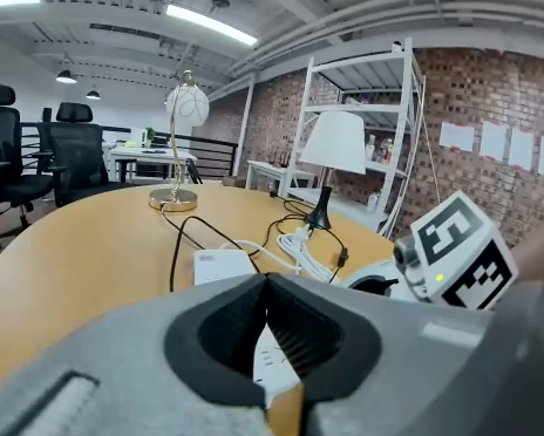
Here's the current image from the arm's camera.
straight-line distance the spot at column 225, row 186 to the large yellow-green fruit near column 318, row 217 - Not visible
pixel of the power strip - column 221, row 265
